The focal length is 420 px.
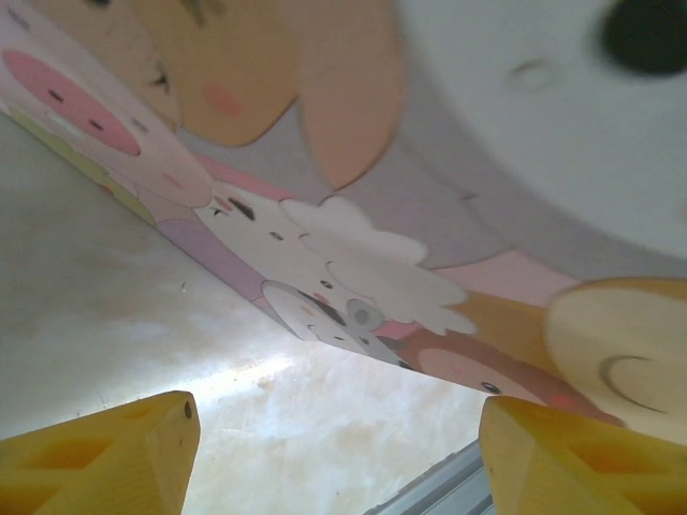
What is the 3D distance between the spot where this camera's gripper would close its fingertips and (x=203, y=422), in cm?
7.4

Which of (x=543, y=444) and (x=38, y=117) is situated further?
(x=38, y=117)

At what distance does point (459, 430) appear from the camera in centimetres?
24.1

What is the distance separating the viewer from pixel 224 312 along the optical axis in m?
0.15

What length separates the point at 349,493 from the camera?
0.19 meters

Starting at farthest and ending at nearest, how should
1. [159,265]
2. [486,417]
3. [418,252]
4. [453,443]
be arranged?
[453,443]
[159,265]
[486,417]
[418,252]

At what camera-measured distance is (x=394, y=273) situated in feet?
0.25

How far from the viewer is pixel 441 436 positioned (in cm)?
23.1

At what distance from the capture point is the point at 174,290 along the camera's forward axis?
0.14 metres

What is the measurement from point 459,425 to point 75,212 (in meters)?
0.22

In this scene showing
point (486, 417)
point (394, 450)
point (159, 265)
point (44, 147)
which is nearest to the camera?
point (486, 417)

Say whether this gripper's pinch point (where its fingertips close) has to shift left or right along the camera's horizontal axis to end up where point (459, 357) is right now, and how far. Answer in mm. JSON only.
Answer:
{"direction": "right", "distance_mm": 27}

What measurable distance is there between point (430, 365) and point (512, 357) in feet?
0.11

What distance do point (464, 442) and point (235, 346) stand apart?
0.531 feet

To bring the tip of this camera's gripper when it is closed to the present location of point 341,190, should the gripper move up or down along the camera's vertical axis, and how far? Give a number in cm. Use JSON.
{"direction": "up", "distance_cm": 4.5}

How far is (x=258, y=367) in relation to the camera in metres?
0.16

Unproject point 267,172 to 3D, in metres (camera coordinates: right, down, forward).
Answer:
(-0.011, -0.014, 0.068)

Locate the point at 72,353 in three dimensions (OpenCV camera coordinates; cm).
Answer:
(-7.7, 2.7, 12.1)

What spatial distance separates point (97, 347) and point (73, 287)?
1.9 centimetres

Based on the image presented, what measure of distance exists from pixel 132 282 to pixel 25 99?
57 mm

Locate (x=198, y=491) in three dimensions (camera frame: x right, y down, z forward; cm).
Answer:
(-4.8, 8.1, 14.6)

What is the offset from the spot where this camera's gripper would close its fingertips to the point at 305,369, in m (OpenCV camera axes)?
(-0.013, 0.010, 0.079)

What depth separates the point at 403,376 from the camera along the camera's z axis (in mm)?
209

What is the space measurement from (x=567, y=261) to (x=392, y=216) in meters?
0.02

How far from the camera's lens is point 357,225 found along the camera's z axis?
6.9 centimetres

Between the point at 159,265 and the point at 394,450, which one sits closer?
the point at 159,265

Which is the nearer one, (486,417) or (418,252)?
(418,252)
